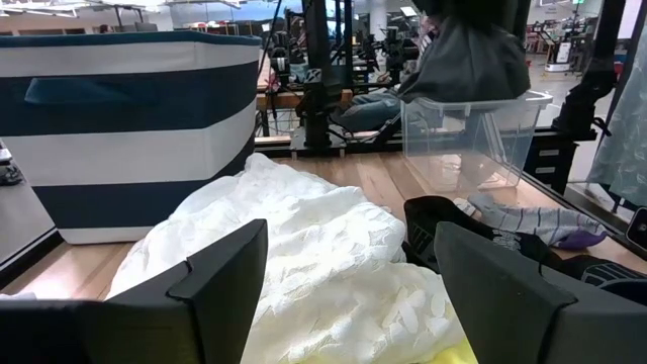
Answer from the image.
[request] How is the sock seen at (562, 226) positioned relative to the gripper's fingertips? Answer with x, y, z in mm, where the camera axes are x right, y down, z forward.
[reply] (286, 34, 295)
